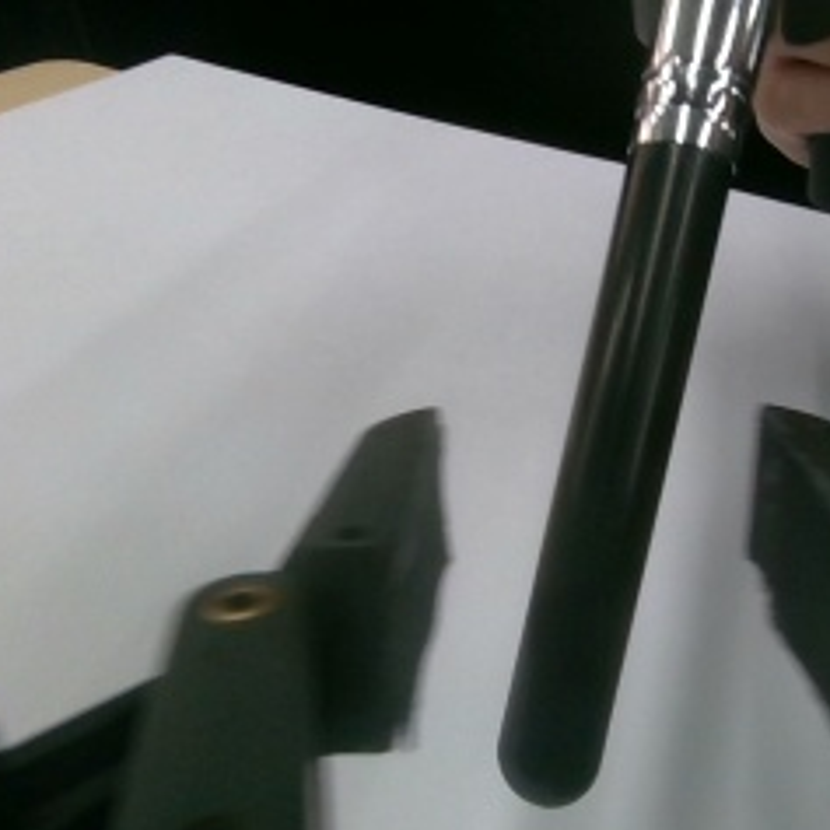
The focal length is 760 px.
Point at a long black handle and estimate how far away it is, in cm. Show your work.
Pixel: (670, 201)
Edges: (560, 463), (660, 485)
Size in the image = sqrt((660 - 560)^2 + (485 - 463)^2) = 102 px
True size: about 1.0 cm
Depth = focal length * true size / size in the image = 760 * 1.0 / 102 = 7.5 cm
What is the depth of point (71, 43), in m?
1.250
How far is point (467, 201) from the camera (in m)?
0.406
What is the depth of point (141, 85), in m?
0.473
